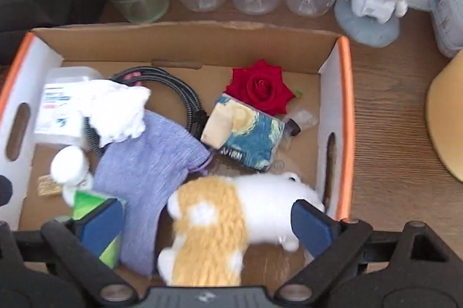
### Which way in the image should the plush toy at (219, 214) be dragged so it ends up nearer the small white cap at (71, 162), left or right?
left

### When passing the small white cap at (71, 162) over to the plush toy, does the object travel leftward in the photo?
no

